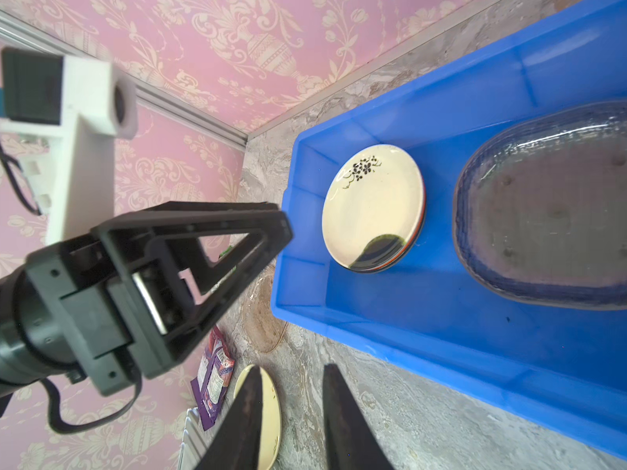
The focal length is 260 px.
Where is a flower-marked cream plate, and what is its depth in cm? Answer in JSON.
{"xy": [374, 206], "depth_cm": 34.0}
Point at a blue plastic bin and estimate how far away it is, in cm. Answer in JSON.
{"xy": [569, 367], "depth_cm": 20.3}
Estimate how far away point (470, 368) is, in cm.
19.1
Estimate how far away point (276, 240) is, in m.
0.137
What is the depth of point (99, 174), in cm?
14.2
